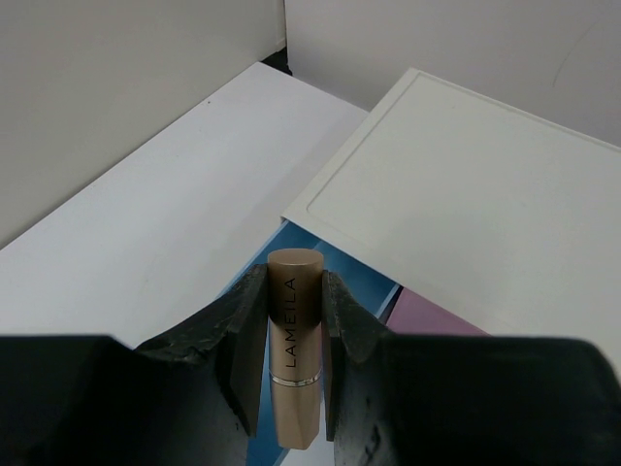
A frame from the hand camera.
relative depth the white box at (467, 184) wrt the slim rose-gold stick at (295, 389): 0.080 m
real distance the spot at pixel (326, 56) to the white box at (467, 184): 0.394 m
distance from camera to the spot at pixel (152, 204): 0.415 m
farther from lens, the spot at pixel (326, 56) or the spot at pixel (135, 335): The spot at pixel (326, 56)
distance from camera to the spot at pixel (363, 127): 0.255 m
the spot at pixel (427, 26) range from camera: 0.430 m
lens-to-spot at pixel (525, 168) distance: 0.239 m
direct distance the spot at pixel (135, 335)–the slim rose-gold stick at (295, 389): 0.240 m
